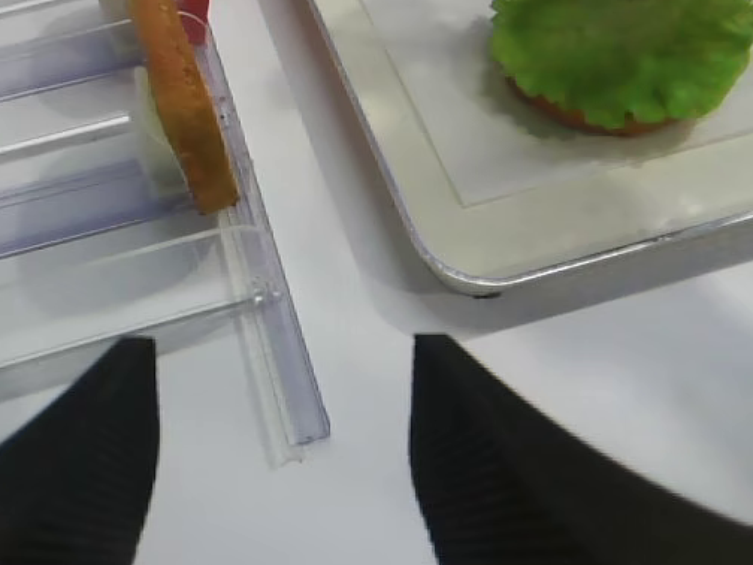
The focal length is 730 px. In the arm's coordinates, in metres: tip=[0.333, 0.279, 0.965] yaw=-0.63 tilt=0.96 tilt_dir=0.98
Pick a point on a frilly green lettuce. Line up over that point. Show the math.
Frilly green lettuce: pixel (658, 54)
Going straight down, the gripper lands at: (306, 563)
Gap right in the picture ~ 0.169 m
Gap up in the picture ~ 0.204 m
Picture right, in the arm's axes = (cos(yaw), sin(yaw)) = (cos(-0.63), sin(-0.63)) = (0.808, -0.589)
Picture up, in the arm's axes = (-sin(yaw), cos(yaw)) = (0.589, 0.808)
Move = gap right * picture right + gap up * picture up = 0.169 * (0.808, -0.589) + 0.204 * (0.589, 0.808) = (0.257, 0.065) m
Goal = tip + move = (0.333, 0.279) + (0.257, 0.065) = (0.590, 0.344) m
Distance to move = sqrt(0.257**2 + 0.065**2) = 0.265 m
Already lined up (within 0.02 m)? 0.265 >= 0.02, so no
